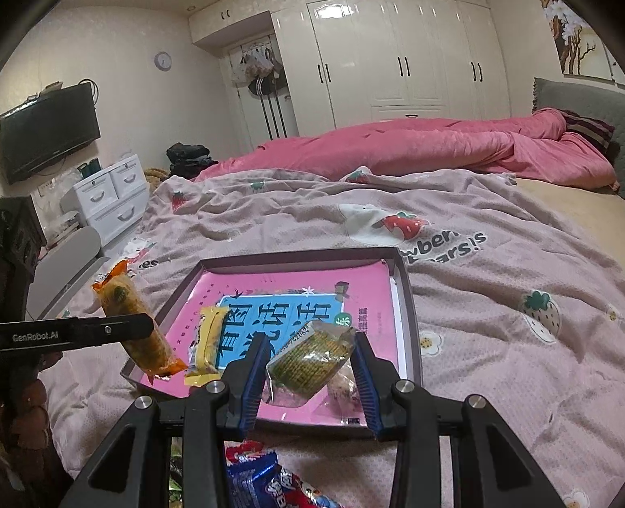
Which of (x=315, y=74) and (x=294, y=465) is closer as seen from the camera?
(x=294, y=465)

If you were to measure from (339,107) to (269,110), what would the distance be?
1.16m

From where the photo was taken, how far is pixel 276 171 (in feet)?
2.13

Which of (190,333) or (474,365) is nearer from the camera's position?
(474,365)

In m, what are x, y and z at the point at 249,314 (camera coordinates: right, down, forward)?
(-0.077, 0.073, 0.292)

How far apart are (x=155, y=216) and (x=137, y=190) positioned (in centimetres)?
96.6

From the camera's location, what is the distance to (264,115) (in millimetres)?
2960

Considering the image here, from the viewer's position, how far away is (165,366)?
15.5 cm

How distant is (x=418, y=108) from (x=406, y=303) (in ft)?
8.38

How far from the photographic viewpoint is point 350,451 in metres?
0.14

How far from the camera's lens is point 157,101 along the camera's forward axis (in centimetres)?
166.8

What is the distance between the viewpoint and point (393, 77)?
1.92 meters

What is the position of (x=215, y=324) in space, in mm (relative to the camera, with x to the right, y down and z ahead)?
(-111, 79, 260)

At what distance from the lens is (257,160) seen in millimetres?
815

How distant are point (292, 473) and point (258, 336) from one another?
0.364 ft

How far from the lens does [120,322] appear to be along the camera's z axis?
13.1 cm

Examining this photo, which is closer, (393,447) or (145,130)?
(393,447)

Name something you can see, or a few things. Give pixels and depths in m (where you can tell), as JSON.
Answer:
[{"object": "clear-wrapped green-and-yellow biscuit pack", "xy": [310, 364]}, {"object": "small clear-wrapped sweet", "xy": [345, 386]}, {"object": "pale pink strawberry blanket", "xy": [497, 275], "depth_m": 0.234}, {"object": "shallow tray", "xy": [404, 284], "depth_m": 0.261}, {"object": "yellow bar", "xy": [207, 348], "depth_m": 0.225}]
